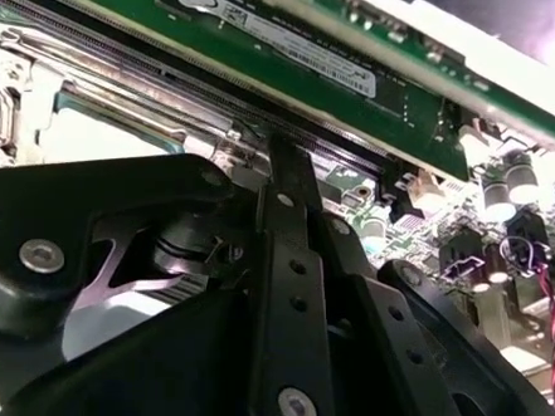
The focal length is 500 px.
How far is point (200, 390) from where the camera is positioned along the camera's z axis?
0.223 feet

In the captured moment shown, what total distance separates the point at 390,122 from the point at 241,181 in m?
0.040

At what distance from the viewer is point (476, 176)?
15.7 cm

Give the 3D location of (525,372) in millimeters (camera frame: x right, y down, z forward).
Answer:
(89, 59, 186)

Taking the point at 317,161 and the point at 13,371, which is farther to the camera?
the point at 317,161

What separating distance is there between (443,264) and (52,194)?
13.7 cm

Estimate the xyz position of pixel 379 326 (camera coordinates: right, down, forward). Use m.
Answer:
(0.018, 0.021, 0.089)

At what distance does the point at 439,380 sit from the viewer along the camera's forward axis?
83mm

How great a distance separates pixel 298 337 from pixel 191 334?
16mm

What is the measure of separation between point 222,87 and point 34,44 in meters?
0.057

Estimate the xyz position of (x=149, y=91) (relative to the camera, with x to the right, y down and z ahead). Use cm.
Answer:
(-3.9, -3.5, 14.8)

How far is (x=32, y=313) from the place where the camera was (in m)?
0.068

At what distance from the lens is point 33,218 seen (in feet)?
0.251

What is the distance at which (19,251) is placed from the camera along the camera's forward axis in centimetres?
7.0

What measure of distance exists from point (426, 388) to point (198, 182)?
0.199 ft

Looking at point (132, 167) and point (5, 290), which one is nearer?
point (5, 290)

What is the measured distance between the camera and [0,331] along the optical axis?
2.72 inches

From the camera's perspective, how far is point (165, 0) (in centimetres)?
10.0

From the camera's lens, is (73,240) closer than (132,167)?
Yes

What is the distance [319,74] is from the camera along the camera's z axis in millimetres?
111

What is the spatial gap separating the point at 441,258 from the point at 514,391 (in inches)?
3.51

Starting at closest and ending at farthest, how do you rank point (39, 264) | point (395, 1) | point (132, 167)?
point (395, 1), point (39, 264), point (132, 167)

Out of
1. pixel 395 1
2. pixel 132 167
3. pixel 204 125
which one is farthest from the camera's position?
pixel 204 125
